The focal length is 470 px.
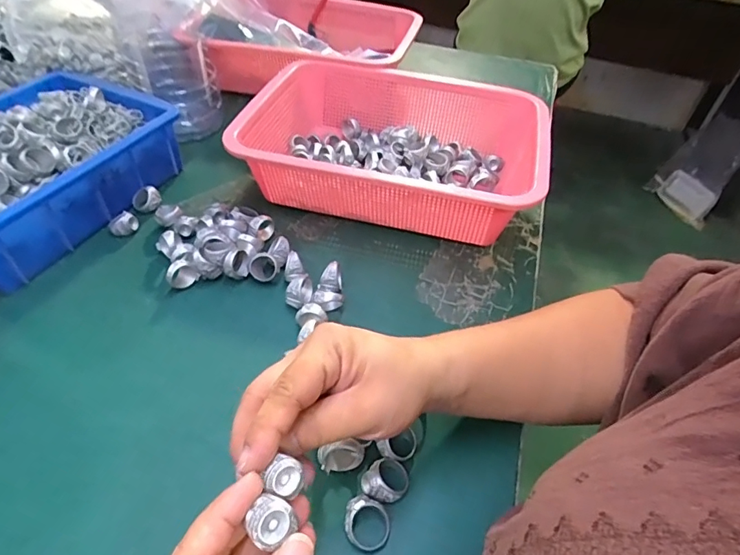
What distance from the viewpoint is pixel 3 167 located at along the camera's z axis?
413mm

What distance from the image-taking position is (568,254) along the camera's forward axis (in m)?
1.548

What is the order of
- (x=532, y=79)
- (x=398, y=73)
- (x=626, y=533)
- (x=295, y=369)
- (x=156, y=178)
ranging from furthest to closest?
(x=532, y=79) > (x=398, y=73) > (x=156, y=178) > (x=295, y=369) > (x=626, y=533)

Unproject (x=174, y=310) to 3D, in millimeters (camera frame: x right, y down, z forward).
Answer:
(-164, 27, 396)

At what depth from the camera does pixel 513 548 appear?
0.223 metres

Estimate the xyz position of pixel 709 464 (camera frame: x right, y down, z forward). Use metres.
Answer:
(0.130, 0.071, 0.181)

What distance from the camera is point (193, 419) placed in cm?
33.3

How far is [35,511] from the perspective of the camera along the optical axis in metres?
0.285

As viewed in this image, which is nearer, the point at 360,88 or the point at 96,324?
the point at 96,324

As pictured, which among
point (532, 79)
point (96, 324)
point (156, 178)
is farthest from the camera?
point (532, 79)

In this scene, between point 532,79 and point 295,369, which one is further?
point 532,79

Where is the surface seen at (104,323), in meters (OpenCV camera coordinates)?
(-0.213, 0.037, 0.380)

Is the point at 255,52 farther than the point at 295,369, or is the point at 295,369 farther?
the point at 255,52

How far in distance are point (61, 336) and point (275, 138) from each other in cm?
28.1

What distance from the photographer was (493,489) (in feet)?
1.027

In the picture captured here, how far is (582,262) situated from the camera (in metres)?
1.553

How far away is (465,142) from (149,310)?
39.6cm

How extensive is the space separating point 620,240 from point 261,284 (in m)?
1.549

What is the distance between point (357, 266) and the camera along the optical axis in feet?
1.441

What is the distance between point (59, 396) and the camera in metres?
0.337

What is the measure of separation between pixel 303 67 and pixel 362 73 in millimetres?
69

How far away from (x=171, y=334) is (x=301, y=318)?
10.3 centimetres

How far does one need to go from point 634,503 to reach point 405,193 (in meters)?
0.284
